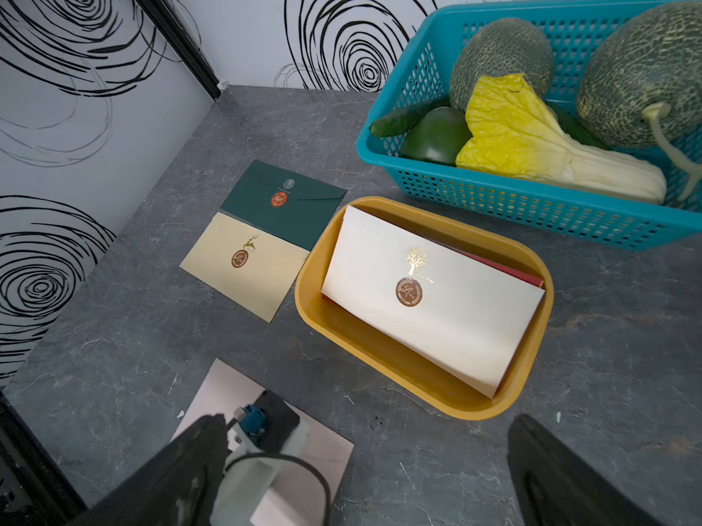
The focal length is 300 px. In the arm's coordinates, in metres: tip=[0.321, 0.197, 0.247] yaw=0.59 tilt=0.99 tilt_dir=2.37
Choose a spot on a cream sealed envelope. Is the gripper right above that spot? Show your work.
Cream sealed envelope: at (435, 318)
Going straight down, the gripper lands at: (438, 432)
Gap right in the picture ≈ 0.012 m
Gap up in the picture ≈ 0.095 m
Picture right, in the arm's axes = (cos(yaw), sin(yaw)) = (cos(0.59), sin(0.59)) = (0.831, 0.556)
Picture up, in the arm's axes = (-sin(yaw), cos(yaw)) = (-0.556, 0.831)
Move = gap right × picture right + gap up × picture up = 0.012 × (0.831, 0.556) + 0.095 × (-0.556, 0.831) = (-0.043, 0.086) m
Goal = tip + move = (0.321, 0.197) + (-0.043, 0.086) = (0.278, 0.283) m
Distance to move = √((-0.043)² + 0.086²) = 0.096 m
Lined up (within 0.02 m)? 0.096 ≥ 0.02, so no
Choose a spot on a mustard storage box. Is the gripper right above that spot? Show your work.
Mustard storage box: at (410, 383)
Going straight down, the gripper lands at: (438, 432)
Gap right in the picture ≈ -0.015 m
Gap up in the picture ≈ 0.035 m
Picture right, in the arm's axes = (cos(yaw), sin(yaw)) = (cos(0.59), sin(0.59)) = (0.831, 0.556)
Picture up, in the arm's axes = (-sin(yaw), cos(yaw)) = (-0.556, 0.831)
Move = gap right × picture right + gap up × picture up = -0.015 × (0.831, 0.556) + 0.035 × (-0.556, 0.831) = (-0.032, 0.021) m
Goal = tip + move = (0.321, 0.197) + (-0.032, 0.021) = (0.289, 0.218) m
Distance to move = √((-0.032)² + 0.021²) = 0.038 m
Lined up (within 0.02 m)? 0.038 ≥ 0.02, so no
